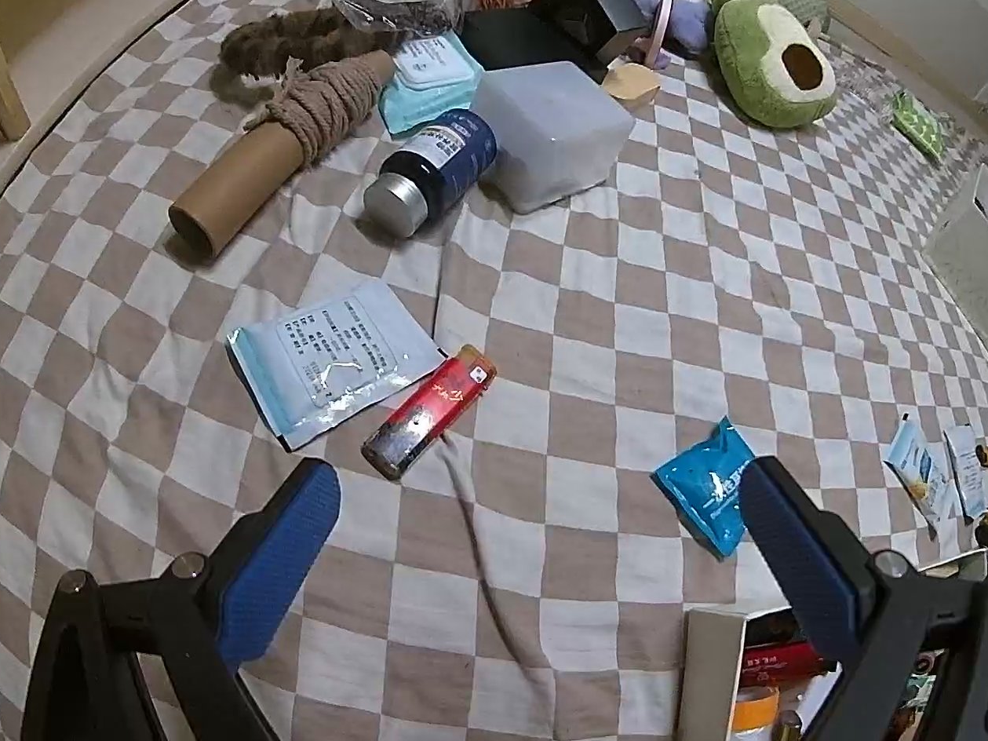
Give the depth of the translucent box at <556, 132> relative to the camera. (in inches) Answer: 11.6 inches
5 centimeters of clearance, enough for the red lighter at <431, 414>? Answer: yes
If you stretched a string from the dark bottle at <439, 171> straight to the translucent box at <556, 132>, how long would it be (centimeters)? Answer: 8.1 centimeters
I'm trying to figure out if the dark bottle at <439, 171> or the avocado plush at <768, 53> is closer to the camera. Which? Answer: the dark bottle
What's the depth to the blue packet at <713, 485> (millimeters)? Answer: 250 millimeters
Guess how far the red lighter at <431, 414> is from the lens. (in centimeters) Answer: 23.1 centimeters
